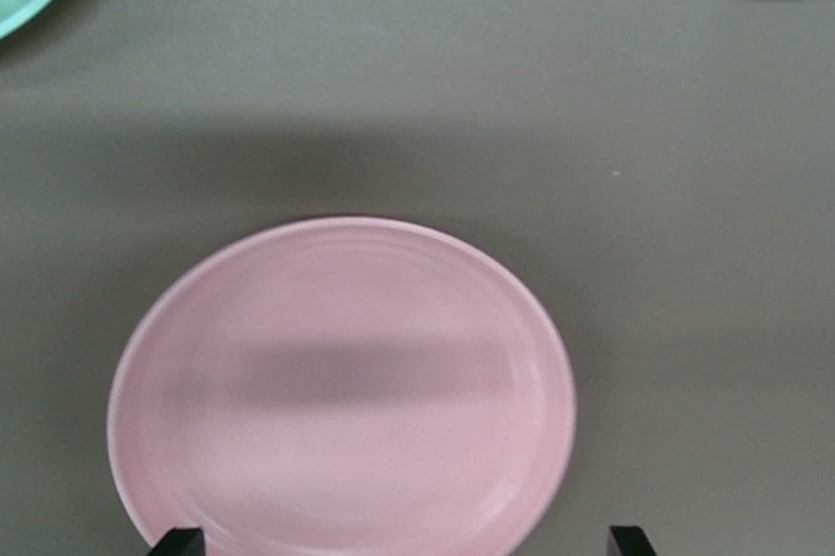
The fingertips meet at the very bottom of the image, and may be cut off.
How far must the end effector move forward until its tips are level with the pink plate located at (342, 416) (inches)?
Roughly 5.9 inches
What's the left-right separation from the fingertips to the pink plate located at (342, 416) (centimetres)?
Left 4.0 centimetres
